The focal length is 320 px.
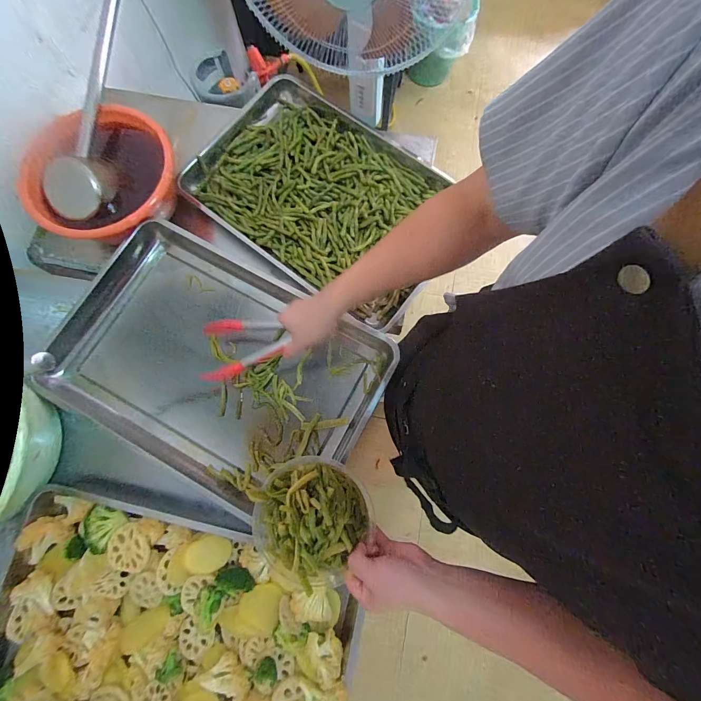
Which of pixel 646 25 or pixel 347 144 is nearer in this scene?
pixel 646 25

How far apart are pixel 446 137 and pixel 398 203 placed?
1.10m

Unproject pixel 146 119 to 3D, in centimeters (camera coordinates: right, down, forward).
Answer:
(-38.4, -43.3, 60.4)

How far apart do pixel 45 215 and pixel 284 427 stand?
0.55 m

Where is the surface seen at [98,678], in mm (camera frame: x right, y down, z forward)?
(-329, 428, 420)

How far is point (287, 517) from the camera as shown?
1.342 ft

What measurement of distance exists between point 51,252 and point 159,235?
237 mm

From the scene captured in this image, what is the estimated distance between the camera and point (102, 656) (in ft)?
1.42

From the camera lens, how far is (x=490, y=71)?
1.42 m

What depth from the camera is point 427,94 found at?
1.45 m

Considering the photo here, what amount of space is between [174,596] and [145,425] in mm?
258

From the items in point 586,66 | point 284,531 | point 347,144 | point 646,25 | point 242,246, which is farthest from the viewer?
point 347,144

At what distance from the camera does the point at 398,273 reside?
39.5cm

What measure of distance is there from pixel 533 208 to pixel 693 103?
116mm

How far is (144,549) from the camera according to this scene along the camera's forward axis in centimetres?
47.6

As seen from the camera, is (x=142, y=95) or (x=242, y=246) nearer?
(x=242, y=246)

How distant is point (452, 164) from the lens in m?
1.49

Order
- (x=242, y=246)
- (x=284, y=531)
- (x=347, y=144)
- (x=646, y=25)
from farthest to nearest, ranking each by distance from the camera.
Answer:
(x=347, y=144)
(x=242, y=246)
(x=284, y=531)
(x=646, y=25)

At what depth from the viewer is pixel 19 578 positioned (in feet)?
1.52

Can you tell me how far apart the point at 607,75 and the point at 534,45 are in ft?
6.06

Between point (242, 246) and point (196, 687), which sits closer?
point (196, 687)

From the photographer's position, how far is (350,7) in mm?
569

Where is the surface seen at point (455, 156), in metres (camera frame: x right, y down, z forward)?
(0.483, -0.896, 1.483)
